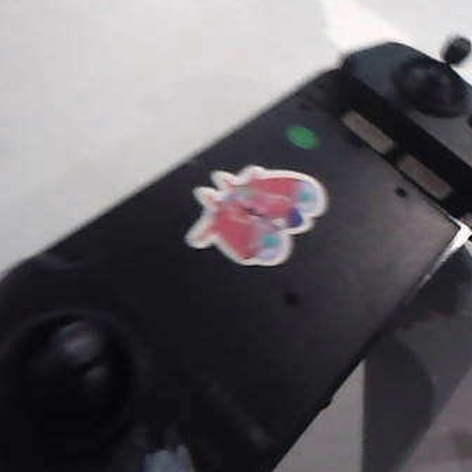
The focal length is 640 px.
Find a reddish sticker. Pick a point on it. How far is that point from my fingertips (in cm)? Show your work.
Where the fingertips would meet: at (151, 453), depth ≈ 9.5 cm
Reddish sticker: at (257, 214), depth ≈ 20.1 cm
Ahead = object depth - fingertip depth = 20.1 - 9.5 = 10.6 cm
Right of the fingertips ≈ 2.3 cm
Down from the fingertips ≈ -3.2 cm
Straight-line distance = sqrt(ahead^2 + right^2 + down^2) = sqrt(10.6^2 + 2.3^2 + (-3.2)^2) = 11.3 cm
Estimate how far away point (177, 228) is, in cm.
18.8
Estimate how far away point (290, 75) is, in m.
0.29
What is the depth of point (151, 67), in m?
0.26
